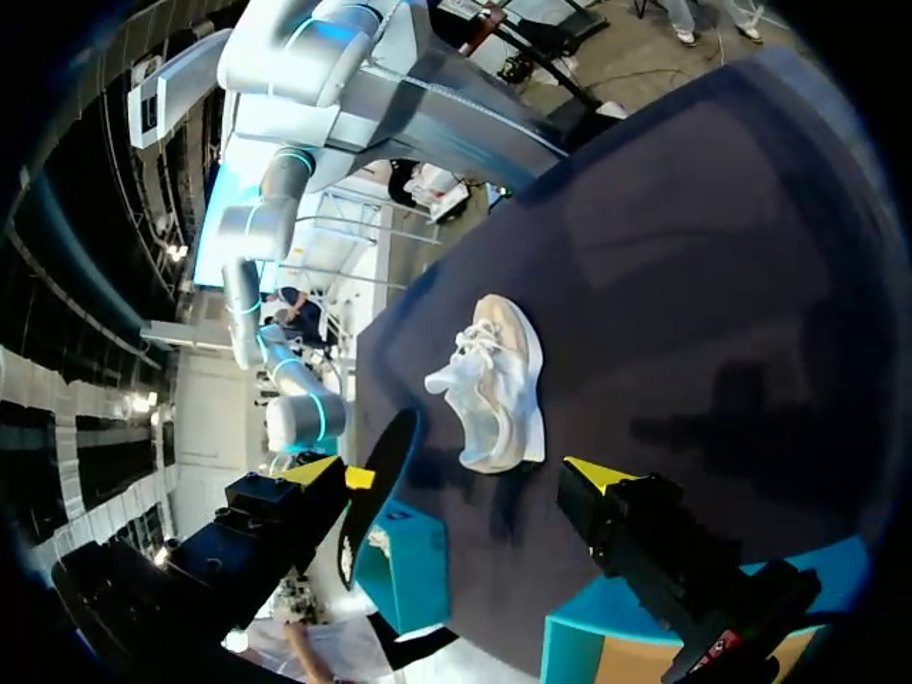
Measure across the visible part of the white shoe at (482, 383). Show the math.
Actual size ≈ 16.5 cm
Opposite edges: (425, 385), (536, 383)
Size in pixels = sqrt((536 - 425)^2 + (385 - 383)^2) = 111 px
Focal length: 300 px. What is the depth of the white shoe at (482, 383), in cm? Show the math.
Distance from the camera = focal length * actual size / size in pixels = 300 * 16.5 / 111 = 44.6 cm
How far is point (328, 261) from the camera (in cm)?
400.8
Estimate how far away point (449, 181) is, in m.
2.178
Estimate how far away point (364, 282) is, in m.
3.455
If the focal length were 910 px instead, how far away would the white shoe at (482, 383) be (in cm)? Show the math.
Distance from the camera = focal length * actual size / size in pixels = 910 * 16.5 / 111 = 135.3 cm
